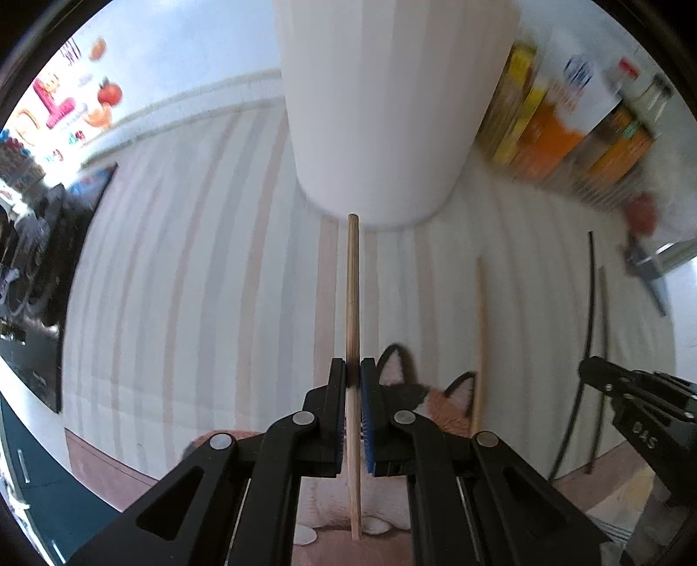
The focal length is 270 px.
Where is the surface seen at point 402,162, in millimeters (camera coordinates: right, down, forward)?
(24, -93, 163)

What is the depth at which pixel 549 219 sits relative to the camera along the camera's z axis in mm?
257

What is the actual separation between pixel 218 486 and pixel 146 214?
0.321m

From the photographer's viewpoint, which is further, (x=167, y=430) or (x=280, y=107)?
(x=280, y=107)

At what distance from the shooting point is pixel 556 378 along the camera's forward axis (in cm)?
20.4

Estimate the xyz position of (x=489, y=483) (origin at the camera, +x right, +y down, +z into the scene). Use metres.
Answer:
(0.032, 0.049, 0.052)

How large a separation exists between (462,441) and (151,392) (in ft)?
0.850

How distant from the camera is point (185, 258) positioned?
214 mm

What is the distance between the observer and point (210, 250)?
0.218 metres

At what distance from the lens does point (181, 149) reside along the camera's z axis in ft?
0.814

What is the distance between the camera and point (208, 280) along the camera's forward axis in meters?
0.211

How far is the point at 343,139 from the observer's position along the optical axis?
5.87 inches

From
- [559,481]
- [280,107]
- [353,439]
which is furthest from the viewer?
[280,107]

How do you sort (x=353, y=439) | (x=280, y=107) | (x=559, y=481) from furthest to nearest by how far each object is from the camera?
(x=280, y=107) → (x=559, y=481) → (x=353, y=439)

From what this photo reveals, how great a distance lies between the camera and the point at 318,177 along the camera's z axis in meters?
0.194

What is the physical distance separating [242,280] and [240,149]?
0.165 metres

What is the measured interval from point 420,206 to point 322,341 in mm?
138

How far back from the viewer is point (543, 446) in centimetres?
18.5

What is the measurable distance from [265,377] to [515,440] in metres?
0.223

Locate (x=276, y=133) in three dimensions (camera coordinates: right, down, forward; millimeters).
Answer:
(-105, -192, 253)

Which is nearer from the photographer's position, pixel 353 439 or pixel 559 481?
pixel 353 439

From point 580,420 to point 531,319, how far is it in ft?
0.428

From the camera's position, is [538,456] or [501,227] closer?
[538,456]
